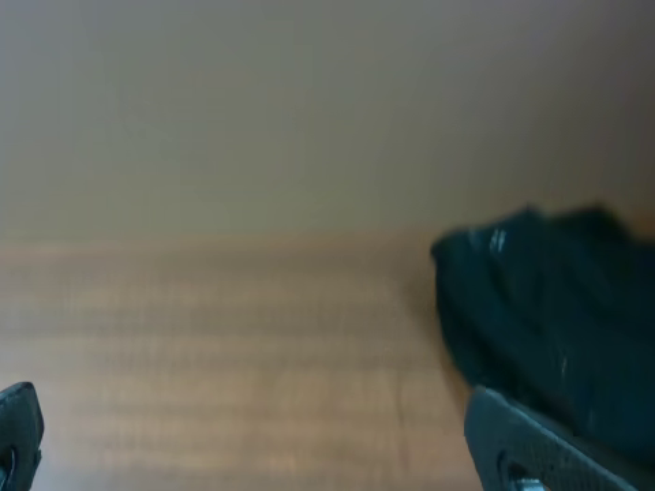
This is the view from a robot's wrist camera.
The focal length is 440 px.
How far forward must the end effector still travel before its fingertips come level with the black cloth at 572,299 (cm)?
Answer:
about 21.6 cm
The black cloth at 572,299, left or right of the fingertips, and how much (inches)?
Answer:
9.2 in to the right
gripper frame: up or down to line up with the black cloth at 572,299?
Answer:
down
